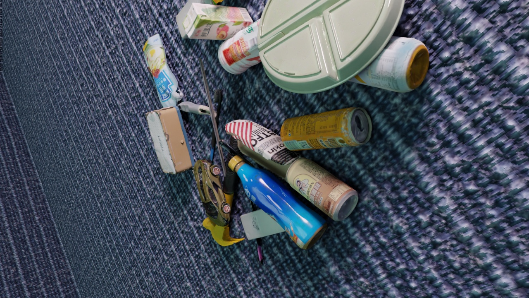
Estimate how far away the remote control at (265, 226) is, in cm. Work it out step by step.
Opposite edges: (246, 237), (282, 227)
Real size across the line of sight ≈ 7.5 cm
Size in the image = √((282 − 246)² + (237 − 227)²) = 37 px
Focal length ≈ 380 px
Distance = focal length × real size / size in the image = 380 × 7.5 / 37 = 77.0 cm
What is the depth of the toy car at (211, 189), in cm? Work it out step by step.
Opposite edges: (203, 159), (221, 226)
Real size across the line of sight ≈ 15.3 cm
Size in the image = √((221 − 203)² + (226 − 159)²) = 69 px
Distance = focal length × real size / size in the image = 380 × 15.3 / 69 = 84.3 cm
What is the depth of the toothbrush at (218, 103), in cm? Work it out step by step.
Opposite edges: (218, 89), (213, 162)
Real size across the line of sight ≈ 16.8 cm
Size in the image = √((218 − 213)² + (162 − 89)²) = 73 px
Distance = focal length × real size / size in the image = 380 × 16.8 / 73 = 87.5 cm
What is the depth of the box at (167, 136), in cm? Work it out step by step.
Opposite edges: (160, 108), (179, 172)
Real size across the line of sight ≈ 17.0 cm
Size in the image = √((179 − 160)² + (172 − 108)²) = 67 px
Distance = focal length × real size / size in the image = 380 × 17.0 / 67 = 96.4 cm
